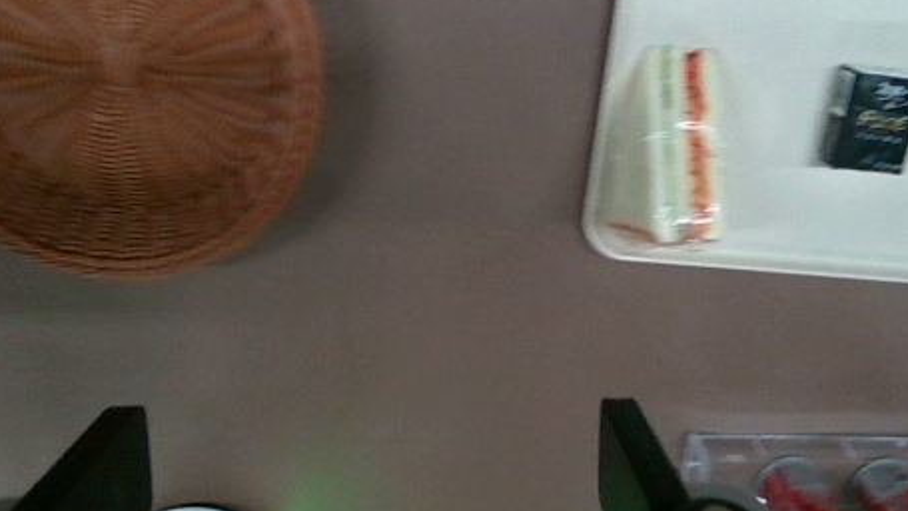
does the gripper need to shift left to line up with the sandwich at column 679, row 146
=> No
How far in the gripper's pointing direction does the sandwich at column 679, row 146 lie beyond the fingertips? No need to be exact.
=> Roughly 37 centimetres ahead of the tips.
